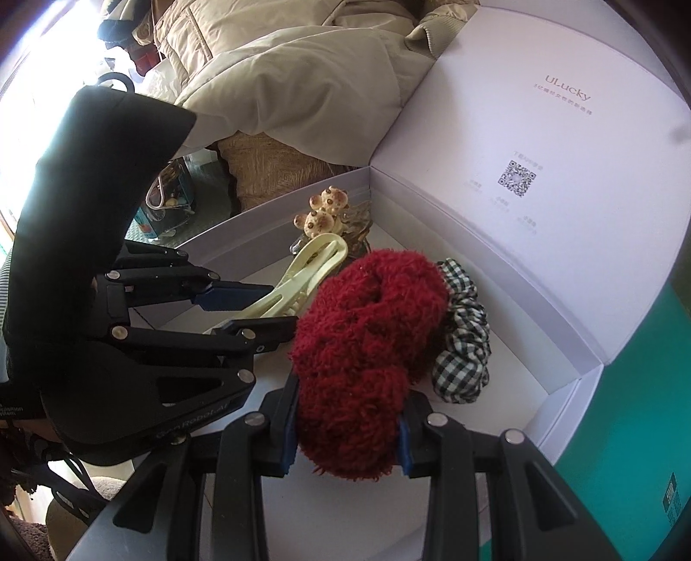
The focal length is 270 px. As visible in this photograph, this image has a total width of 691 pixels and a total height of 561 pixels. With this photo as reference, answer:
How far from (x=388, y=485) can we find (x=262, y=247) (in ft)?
0.595

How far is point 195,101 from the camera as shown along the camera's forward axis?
0.390ft

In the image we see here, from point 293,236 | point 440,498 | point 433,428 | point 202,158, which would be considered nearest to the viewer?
point 440,498

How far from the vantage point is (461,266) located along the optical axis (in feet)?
0.538

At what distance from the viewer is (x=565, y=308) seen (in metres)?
0.106

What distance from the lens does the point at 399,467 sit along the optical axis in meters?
0.121

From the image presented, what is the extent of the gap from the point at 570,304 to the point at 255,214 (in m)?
0.206

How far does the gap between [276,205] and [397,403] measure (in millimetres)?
153

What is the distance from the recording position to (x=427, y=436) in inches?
2.84

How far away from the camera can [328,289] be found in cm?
12.9

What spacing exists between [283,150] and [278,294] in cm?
15.3

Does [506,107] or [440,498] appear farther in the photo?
[506,107]

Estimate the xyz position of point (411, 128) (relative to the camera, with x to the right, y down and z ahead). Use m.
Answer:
(0.052, -0.129, 0.167)

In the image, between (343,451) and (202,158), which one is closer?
(343,451)

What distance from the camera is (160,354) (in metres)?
0.083

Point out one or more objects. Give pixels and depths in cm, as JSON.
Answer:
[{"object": "checked scrunchie", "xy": [464, 340], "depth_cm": 10.7}, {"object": "red fluffy scrunchie", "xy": [367, 337], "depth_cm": 10.0}]

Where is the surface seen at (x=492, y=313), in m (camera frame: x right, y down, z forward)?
(0.099, 0.010, 0.157)

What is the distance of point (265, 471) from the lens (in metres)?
0.064
